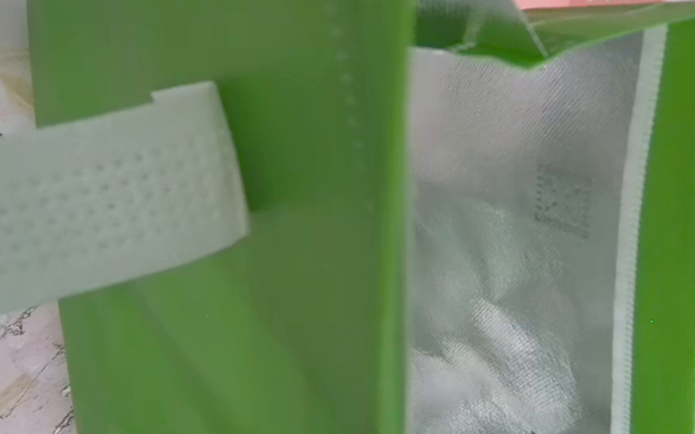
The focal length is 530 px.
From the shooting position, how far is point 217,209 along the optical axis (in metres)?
0.086

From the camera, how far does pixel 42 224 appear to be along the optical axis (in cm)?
7.9

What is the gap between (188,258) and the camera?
0.275ft

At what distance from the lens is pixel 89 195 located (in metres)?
0.080

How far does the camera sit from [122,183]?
8.1 centimetres

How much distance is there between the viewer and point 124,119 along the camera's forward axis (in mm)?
81

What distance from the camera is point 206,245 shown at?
0.278ft

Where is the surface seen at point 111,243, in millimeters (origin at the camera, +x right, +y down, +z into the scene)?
(-35, 3, 81)

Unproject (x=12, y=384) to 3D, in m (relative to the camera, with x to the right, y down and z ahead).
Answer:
(-0.172, 0.079, 0.289)

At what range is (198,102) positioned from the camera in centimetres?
8.4

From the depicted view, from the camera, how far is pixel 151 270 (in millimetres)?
83

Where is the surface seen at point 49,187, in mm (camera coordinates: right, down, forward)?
(-43, -4, 78)
